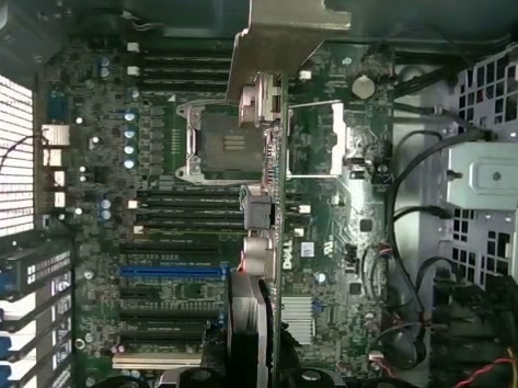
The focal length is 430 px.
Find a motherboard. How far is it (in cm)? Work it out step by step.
Location: (159, 167)
Edge pixels: (55, 212), (382, 197)
Size in pixels = sqrt((382 - 55)**2 + (212 - 197)**2) = 327 px
Real size ~ 29.3 cm
Distance from the camera = focal length * real size / size in pixels = 430 * 29.3 / 327 = 38.5 cm
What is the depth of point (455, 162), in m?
0.308
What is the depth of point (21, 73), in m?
0.317
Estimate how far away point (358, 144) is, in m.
0.385
